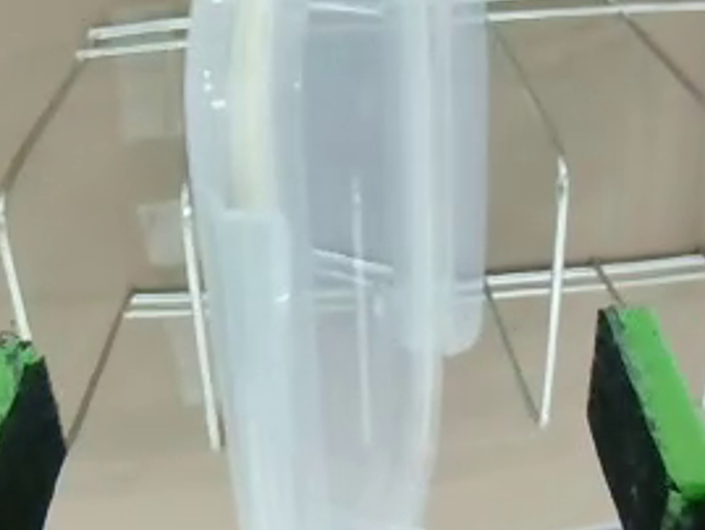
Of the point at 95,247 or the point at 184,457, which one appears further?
the point at 184,457

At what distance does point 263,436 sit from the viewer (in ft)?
0.45

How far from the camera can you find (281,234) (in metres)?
0.12

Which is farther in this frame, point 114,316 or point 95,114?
point 114,316

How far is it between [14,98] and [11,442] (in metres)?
0.18

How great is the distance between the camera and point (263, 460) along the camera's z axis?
5.49 inches

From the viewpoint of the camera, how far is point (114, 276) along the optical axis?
0.30 metres

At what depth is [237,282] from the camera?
124mm

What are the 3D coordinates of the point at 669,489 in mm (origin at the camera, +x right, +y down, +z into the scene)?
(36, 26, 103)

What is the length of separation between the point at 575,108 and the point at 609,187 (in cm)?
2.9

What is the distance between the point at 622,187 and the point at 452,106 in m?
0.06

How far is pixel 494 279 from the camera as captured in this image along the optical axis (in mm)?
301

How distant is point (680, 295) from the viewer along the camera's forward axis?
308 mm

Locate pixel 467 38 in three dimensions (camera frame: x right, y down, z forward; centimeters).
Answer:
(3.3, -6.3, 26.2)

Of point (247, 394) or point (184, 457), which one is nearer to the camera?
point (247, 394)

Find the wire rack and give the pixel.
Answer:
(556, 174)

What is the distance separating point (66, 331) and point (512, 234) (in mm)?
148

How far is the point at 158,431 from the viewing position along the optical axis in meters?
0.33
